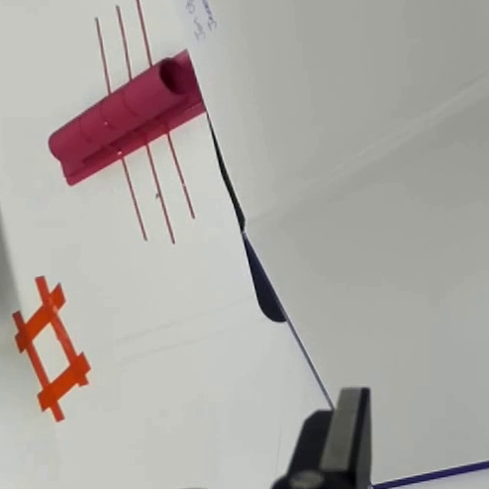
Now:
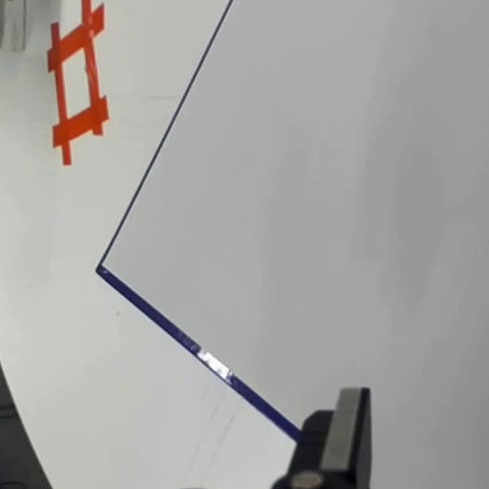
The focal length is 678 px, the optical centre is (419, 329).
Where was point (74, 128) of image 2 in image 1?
[59, 388]
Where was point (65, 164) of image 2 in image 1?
[59, 421]
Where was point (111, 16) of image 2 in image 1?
[68, 290]
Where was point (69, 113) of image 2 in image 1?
[51, 378]
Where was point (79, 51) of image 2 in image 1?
[47, 326]
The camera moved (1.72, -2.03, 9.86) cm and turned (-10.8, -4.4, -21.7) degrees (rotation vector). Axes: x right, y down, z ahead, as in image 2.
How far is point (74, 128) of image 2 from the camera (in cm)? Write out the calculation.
In image 1: (59, 388)
Lens distortion: small
Without the rotation = (59, 388) rotated by (10.8, 4.4, 21.7) degrees = (143, 137)
Shift in x = 143 - 74 = 69 px
Pixels from centre = 143 - 419 = -276 px
Depth = (focal length × move right - pixels from centre × move ahead) / shift = (678 × 1.72 - (-276) × 9.86) / 69 = (1166.16 - (-2721.36)) / 69 = 3887.52 / 69 = 56.3 cm
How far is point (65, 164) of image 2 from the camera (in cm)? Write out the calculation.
In image 1: (59, 421)
Lens distortion: small
Without the rotation = (59, 421) rotated by (10.8, 4.4, 21.7) degrees = (134, 168)
Shift in x = 134 - 65 = 69 px
Pixels from centre = 134 - 419 = -285 px
Depth = (focal length × move right - pixels from centre × move ahead) / shift = (678 × 1.72 - (-285) × 9.86) / 69 = (1166.16 - (-2810.1)) / 69 = 3976.26 / 69 = 57.6 cm
